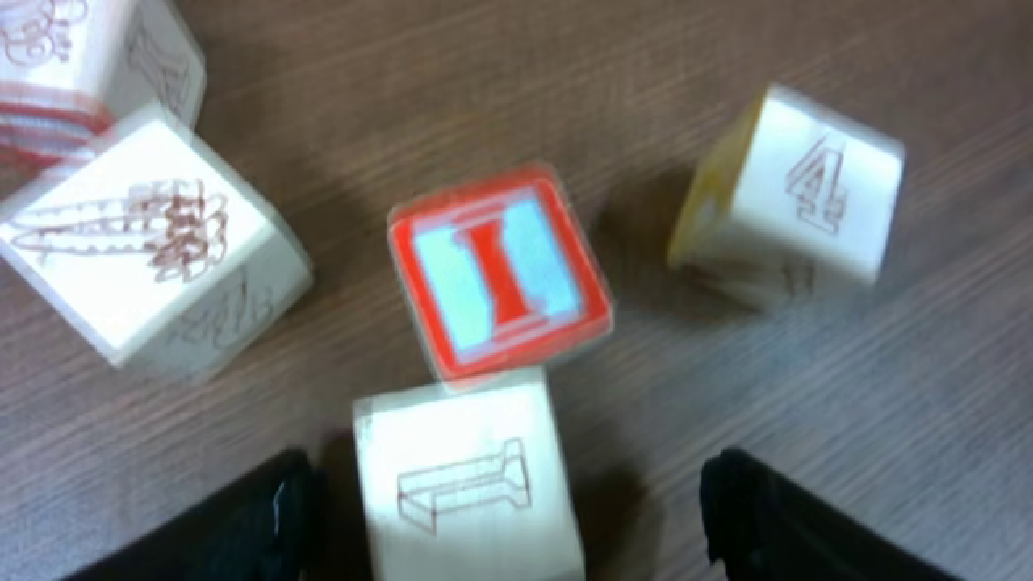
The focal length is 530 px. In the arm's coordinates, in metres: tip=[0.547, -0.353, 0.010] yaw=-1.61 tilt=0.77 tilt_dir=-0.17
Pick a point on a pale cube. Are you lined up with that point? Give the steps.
Pale cube: pixel (472, 522)
Spot straight below the gripper: (512, 477)
Gap right in the picture ~ -0.008 m
Gap up in the picture ~ -0.006 m
Picture right, in the arm's axes = (cos(yaw), sin(yaw)) = (cos(-1.61), sin(-1.61)) = (-0.039, -0.999)
Picture up, in the arm's axes = (-sin(yaw), cos(yaw)) = (0.999, -0.039)
Move = gap right * picture right + gap up * picture up = -0.008 * (-0.039, -0.999) + (-0.006) * (0.999, -0.039) = (-0.006, 0.008) m
Goal = tip + move = (0.547, -0.353) + (-0.006, 0.008) = (0.541, -0.345) m
Length of the move = sqrt((-0.006)**2 + 0.008**2) = 0.010 m
Lined up (within 0.02 m)? 0.010 < 0.02, so yes
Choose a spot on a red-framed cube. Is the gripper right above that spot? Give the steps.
Red-framed cube: pixel (504, 284)
Spot straight below the gripper: (512, 477)
Gap right in the picture ~ -0.003 m
Gap up in the picture ~ 0.032 m
Picture right, in the arm's axes = (cos(yaw), sin(yaw)) = (cos(-1.61), sin(-1.61)) = (-0.039, -0.999)
Picture up, in the arm's axes = (-sin(yaw), cos(yaw)) = (0.999, -0.039)
Move = gap right * picture right + gap up * picture up = -0.003 * (-0.039, -0.999) + 0.032 * (0.999, -0.039) = (0.032, 0.002) m
Goal = tip + move = (0.547, -0.353) + (0.032, 0.002) = (0.579, -0.351) m
Length of the move = sqrt(0.032**2 + 0.002**2) = 0.032 m
Lined up (within 0.02 m)? 0.032 >= 0.02, so no
